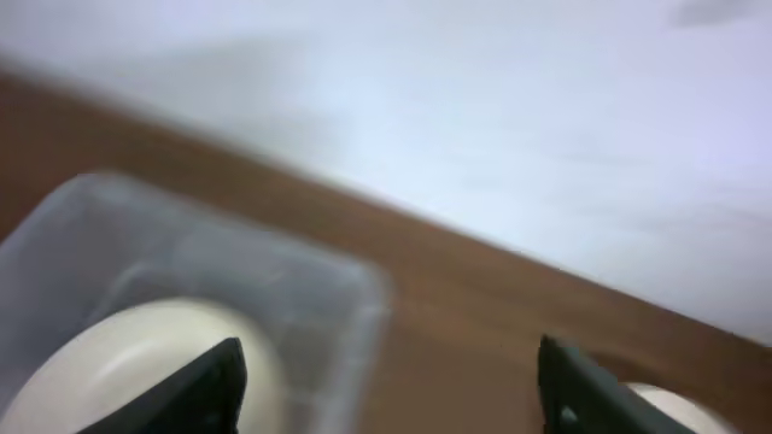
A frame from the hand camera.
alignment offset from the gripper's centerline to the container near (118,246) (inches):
left by 11.3, down by 5.2
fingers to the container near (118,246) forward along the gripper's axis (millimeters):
293
